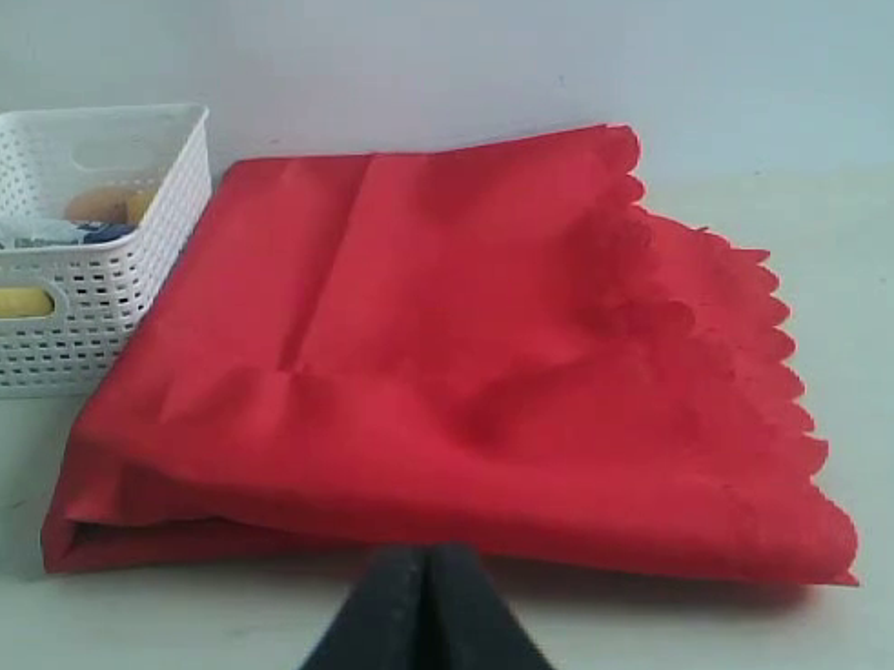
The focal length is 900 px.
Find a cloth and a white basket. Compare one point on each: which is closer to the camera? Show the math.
Cloth: at (459, 345), depth: about 47.6 cm
White basket: at (22, 162), depth: about 61.2 cm
Depths: 47.6 < 61.2
Answer: cloth
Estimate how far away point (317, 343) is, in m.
0.472
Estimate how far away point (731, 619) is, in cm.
33.6
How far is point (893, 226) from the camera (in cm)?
59.5
